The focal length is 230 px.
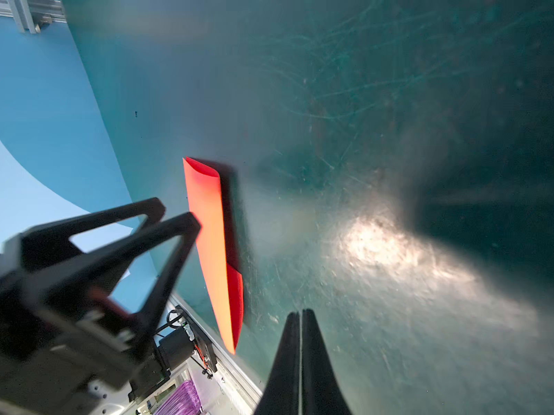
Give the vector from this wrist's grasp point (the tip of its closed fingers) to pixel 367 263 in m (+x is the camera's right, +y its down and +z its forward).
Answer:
(0.041, -0.017, 0.022)

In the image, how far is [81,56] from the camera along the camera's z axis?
61.1cm

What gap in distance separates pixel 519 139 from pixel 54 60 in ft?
2.91

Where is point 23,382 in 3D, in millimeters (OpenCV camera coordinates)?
(-107, 69, 114)

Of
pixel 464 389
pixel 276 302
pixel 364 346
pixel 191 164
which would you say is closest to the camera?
pixel 464 389

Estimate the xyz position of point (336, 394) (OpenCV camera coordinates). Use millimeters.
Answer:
(15, 44, 61)

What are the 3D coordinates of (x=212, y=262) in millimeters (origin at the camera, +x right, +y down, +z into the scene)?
(-75, 61, 291)

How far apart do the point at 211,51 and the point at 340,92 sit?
0.380ft

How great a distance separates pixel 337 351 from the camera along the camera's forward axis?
0.543 ft

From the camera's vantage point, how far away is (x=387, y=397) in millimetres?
141

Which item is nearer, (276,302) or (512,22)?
(512,22)

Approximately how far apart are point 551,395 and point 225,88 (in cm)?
21.3

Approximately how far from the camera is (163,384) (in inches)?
19.27

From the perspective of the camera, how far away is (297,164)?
135 mm

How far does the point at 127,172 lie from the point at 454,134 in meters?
0.69

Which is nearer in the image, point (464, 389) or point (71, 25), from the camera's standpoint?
point (464, 389)

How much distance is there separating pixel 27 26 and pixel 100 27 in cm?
37.7

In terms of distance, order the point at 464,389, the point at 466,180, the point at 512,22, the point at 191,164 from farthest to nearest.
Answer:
the point at 191,164 → the point at 464,389 → the point at 466,180 → the point at 512,22

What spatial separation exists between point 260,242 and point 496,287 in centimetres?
15.1

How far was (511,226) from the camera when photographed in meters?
0.07

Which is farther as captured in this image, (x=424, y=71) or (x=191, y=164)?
(x=191, y=164)

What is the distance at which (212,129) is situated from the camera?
0.20 metres

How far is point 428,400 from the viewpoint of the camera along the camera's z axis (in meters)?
0.12

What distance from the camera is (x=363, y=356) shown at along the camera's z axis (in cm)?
14.6

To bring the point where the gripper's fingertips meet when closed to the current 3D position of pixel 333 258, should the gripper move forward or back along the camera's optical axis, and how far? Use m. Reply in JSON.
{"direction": "forward", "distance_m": 0.040}

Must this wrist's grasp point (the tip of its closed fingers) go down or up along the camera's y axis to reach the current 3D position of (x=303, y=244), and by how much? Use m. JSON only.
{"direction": "up", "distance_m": 0.022}

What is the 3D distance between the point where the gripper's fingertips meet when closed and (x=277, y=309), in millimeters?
124
